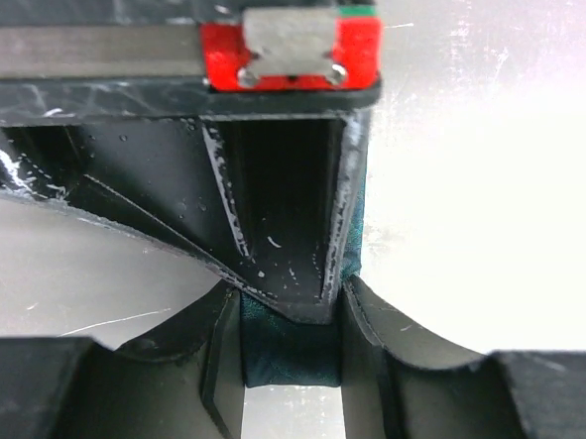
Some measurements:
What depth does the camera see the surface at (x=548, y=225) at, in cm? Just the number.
14.9
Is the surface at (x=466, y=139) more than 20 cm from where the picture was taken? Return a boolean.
False
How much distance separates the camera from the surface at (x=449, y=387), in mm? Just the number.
46
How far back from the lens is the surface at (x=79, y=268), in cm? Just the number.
15.0
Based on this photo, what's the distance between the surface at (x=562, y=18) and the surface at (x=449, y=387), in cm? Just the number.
14.7
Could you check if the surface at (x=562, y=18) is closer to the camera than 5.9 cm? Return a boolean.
False
